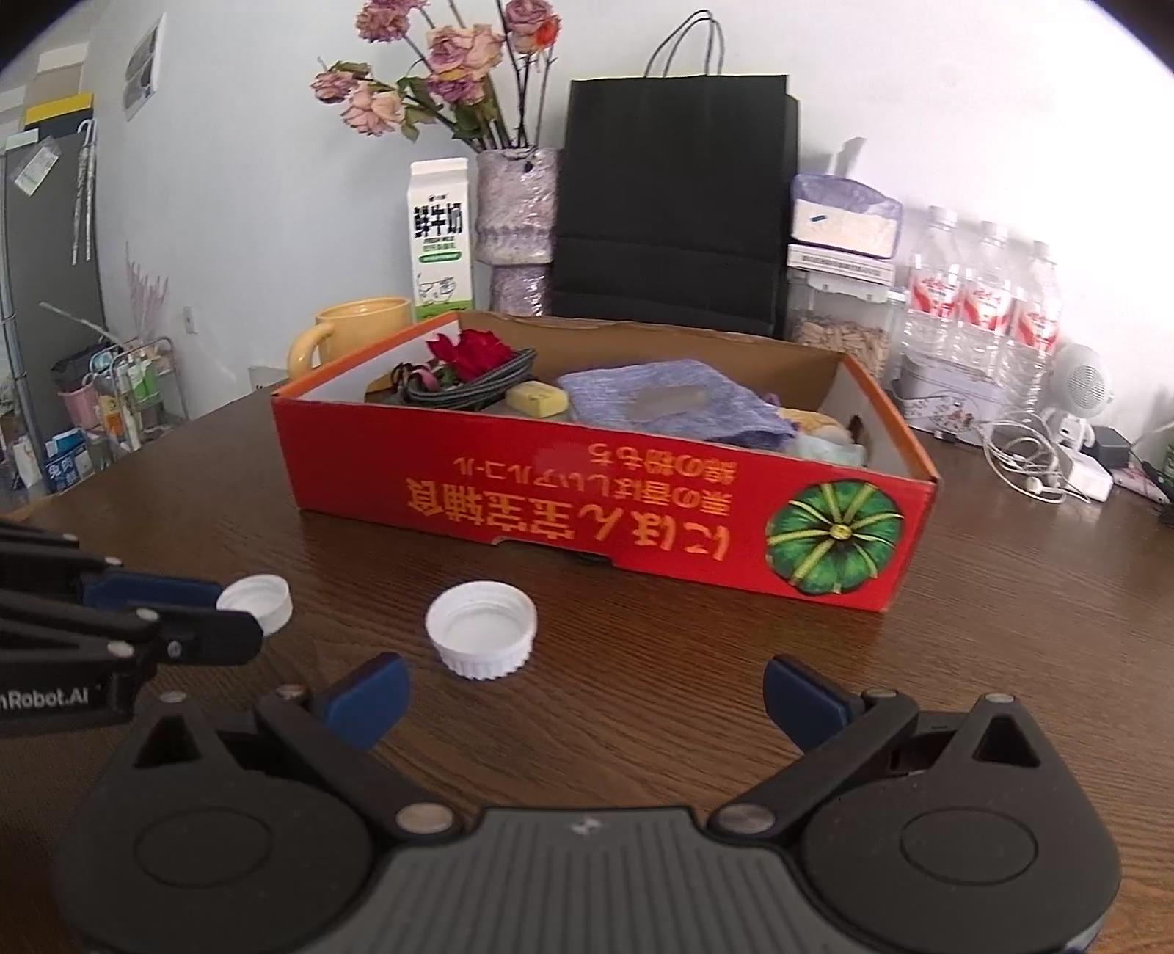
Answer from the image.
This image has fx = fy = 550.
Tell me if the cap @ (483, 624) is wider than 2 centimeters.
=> Yes.
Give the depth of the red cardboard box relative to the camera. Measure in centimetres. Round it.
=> 22 centimeters.
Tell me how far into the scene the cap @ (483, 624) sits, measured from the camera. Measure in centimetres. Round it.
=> Estimated at 21 centimeters.
